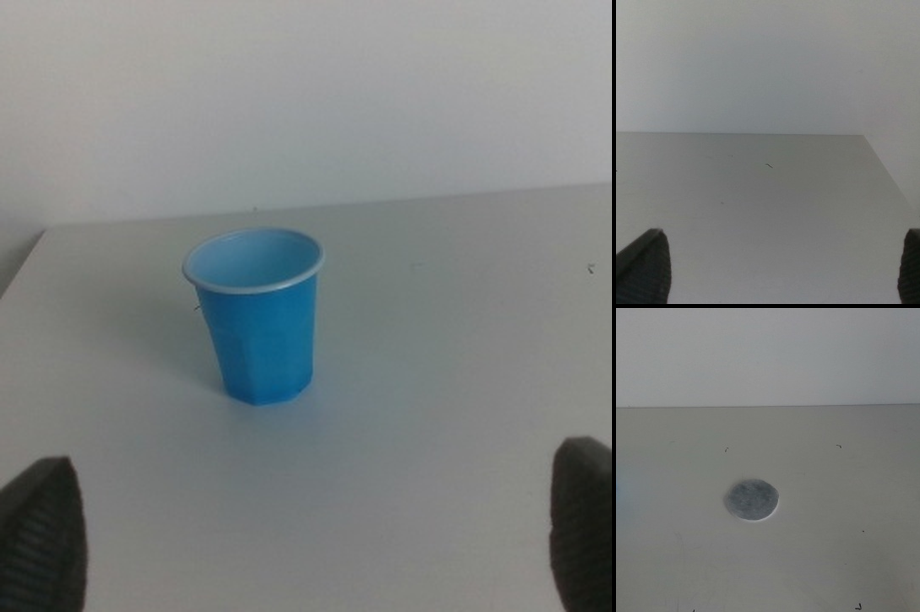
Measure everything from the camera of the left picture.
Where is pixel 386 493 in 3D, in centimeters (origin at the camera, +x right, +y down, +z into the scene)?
(3.8, 8.8, 36.0)

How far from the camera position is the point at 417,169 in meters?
0.654

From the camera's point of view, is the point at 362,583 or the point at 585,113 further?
the point at 585,113

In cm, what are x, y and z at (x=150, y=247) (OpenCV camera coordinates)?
(-12.7, -4.8, 62.8)

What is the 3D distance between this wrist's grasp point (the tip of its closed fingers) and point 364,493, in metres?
0.249

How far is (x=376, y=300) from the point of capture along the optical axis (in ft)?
1.715

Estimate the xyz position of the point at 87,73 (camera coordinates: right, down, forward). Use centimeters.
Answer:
(-17.3, -18.4, 61.1)

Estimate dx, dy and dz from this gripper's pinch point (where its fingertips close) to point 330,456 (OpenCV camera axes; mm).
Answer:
(9, 44, 266)

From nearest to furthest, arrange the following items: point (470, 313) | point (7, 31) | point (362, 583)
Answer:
1. point (362, 583)
2. point (470, 313)
3. point (7, 31)

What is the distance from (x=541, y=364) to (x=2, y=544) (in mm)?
390

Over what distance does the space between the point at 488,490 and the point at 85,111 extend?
44.9 cm

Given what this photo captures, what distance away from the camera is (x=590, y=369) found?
0.435m

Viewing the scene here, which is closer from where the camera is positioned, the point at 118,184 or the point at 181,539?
the point at 181,539

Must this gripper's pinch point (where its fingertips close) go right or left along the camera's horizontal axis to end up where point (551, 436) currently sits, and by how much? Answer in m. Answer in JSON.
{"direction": "right", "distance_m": 0.120}

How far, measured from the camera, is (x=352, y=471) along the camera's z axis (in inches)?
14.74

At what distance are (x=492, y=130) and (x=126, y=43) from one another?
30.0 centimetres

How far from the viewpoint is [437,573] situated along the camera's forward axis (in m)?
0.317

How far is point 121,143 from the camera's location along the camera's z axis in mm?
641

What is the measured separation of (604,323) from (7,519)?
443 mm

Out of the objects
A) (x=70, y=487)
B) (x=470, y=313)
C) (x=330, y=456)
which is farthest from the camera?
(x=470, y=313)

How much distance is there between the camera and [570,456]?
4.37 inches

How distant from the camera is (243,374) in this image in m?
0.419

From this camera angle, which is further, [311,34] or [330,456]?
[311,34]

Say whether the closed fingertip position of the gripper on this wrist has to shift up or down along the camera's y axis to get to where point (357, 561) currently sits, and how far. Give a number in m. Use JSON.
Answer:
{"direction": "down", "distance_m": 0.077}

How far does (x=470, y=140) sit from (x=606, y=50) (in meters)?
0.120

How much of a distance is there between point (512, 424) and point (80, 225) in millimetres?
435

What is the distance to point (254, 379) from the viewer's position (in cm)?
41.9
